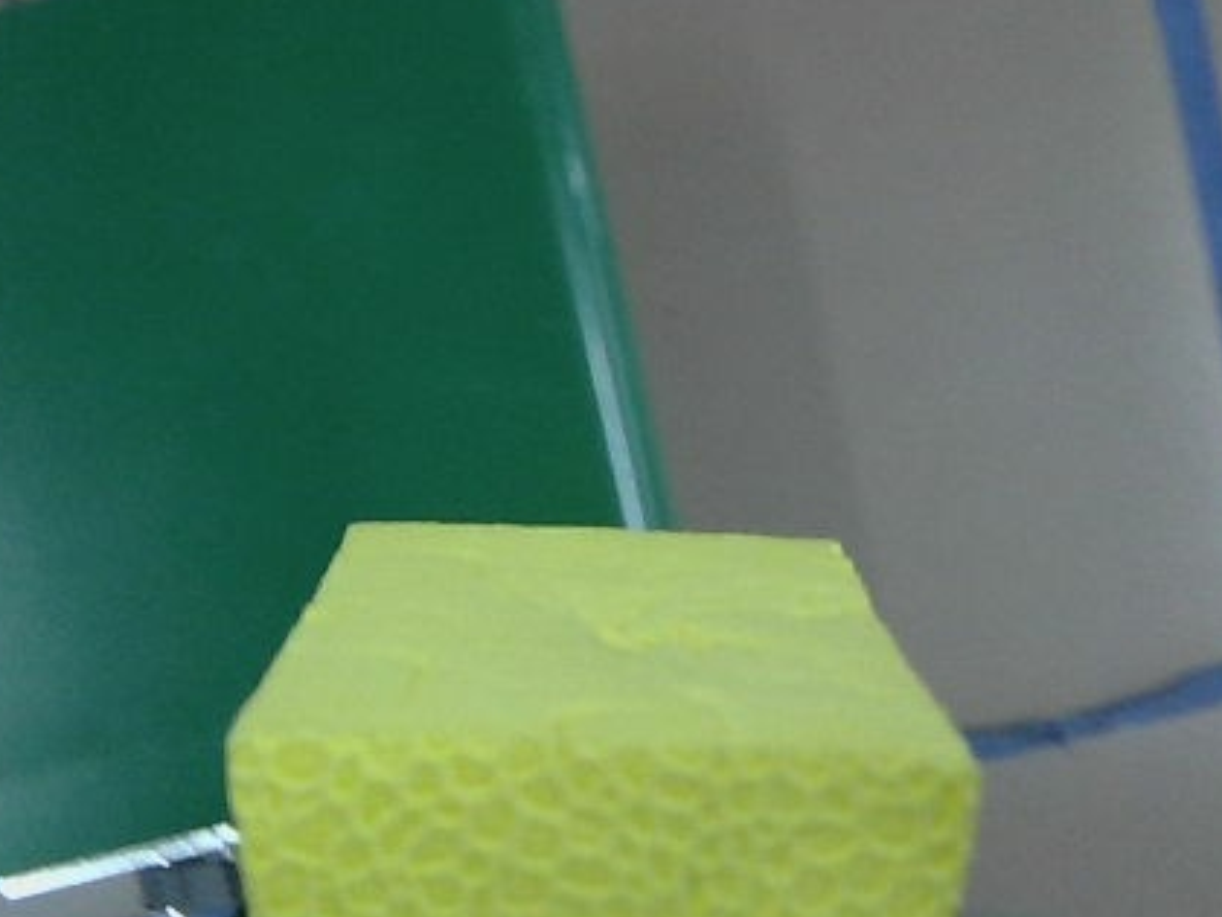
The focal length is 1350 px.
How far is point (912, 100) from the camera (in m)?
0.30
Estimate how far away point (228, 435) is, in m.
0.23
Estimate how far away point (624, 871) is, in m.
0.12
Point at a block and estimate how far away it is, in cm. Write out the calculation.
Pixel: (603, 781)
Edges: (228, 790), (979, 790)
Apparent size = 979 - 228 = 751 px
Actual size ≈ 6.3 cm
Depth = focal length × actual size / apparent size = 1350 × 6.3 / 751 = 11.3 cm
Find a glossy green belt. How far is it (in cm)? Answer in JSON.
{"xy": [33, 475], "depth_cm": 23.6}
